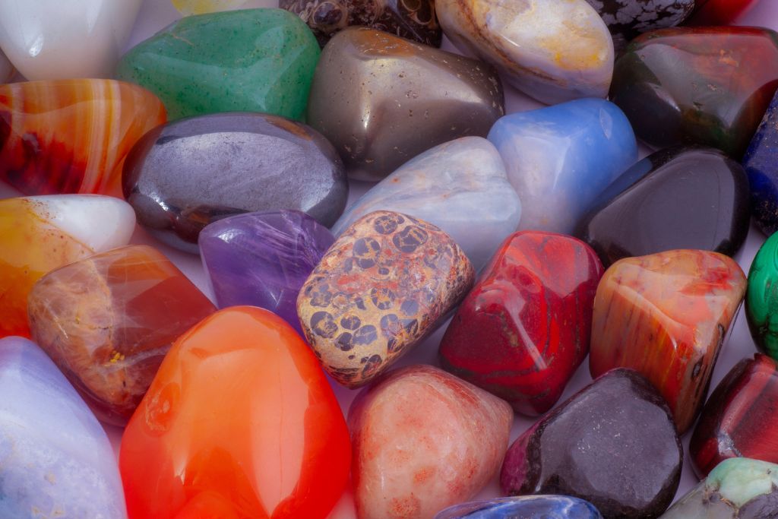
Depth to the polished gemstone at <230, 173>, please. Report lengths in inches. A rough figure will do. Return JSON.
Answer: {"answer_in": 6}
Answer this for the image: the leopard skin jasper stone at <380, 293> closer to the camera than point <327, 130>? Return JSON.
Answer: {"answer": true}
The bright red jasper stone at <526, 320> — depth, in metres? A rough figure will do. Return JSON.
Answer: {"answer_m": 0.15}
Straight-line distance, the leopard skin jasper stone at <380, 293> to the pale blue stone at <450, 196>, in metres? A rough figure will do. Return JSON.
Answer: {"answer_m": 0.02}
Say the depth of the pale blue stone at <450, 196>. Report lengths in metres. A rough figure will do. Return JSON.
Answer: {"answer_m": 0.16}
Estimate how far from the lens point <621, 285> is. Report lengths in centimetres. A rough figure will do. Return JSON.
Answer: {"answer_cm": 15}
